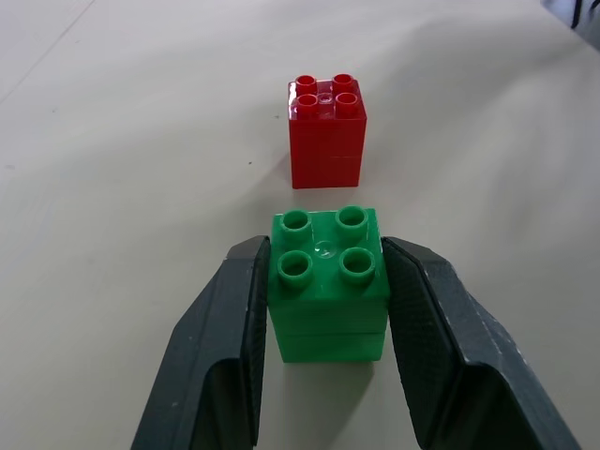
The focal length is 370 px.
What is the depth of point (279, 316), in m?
0.10
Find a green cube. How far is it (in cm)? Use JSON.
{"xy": [328, 278], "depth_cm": 9.4}
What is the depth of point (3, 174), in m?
0.20
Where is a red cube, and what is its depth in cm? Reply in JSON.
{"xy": [325, 112], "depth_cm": 14.9}
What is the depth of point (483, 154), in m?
0.17
